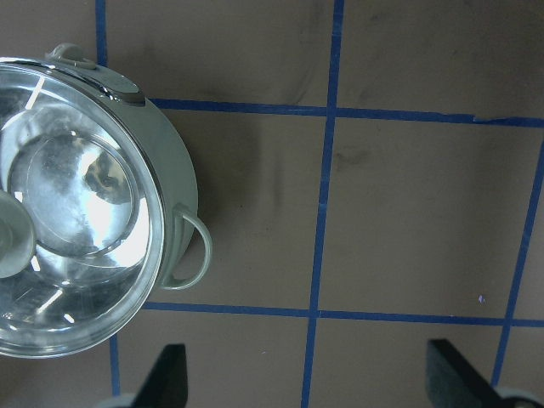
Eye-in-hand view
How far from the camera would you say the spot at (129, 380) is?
I'd estimate 49.7 cm.

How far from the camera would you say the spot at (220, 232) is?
I'd estimate 44.8 cm.

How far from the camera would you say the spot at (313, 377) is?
I'd estimate 49.2 cm.

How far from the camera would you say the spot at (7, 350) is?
I'd estimate 33.9 cm.

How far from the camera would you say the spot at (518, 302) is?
I'd estimate 46.4 cm.

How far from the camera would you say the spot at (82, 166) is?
I'd estimate 36.9 cm.

